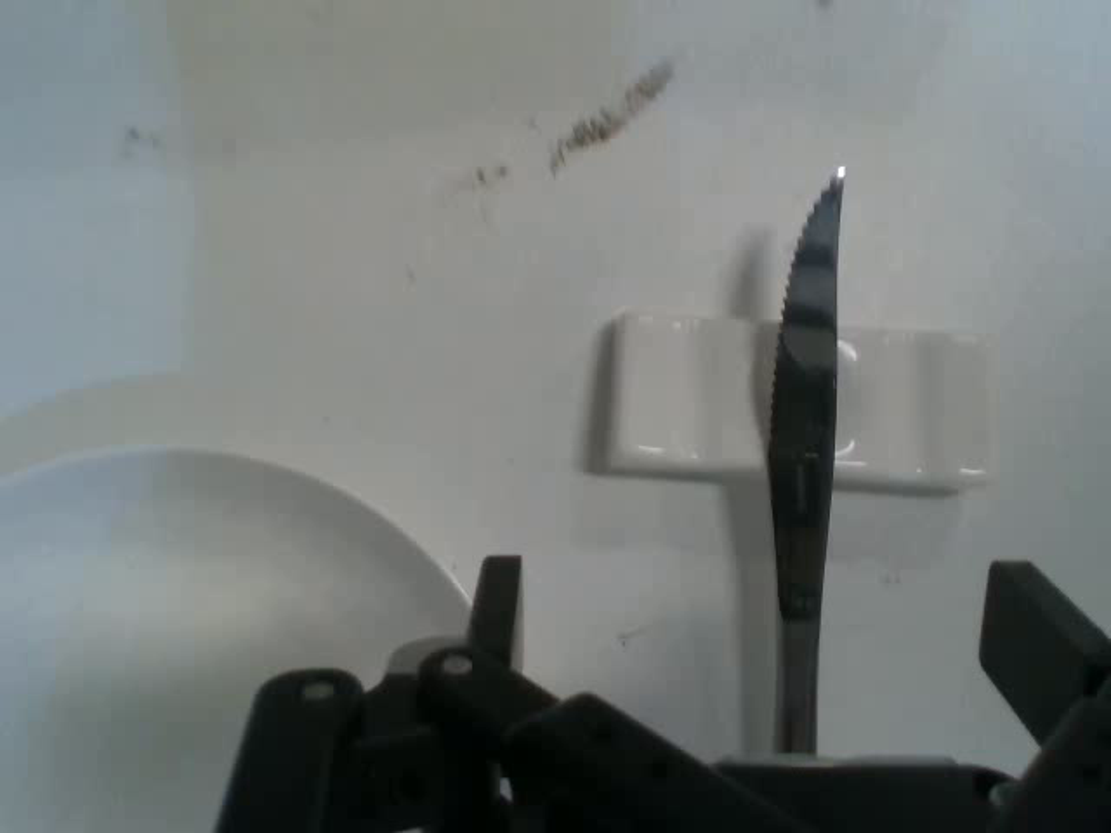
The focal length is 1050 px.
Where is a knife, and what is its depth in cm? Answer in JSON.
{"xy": [804, 386], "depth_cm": 27.8}
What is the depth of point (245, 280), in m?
0.29
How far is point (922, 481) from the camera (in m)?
0.28
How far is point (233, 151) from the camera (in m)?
0.30
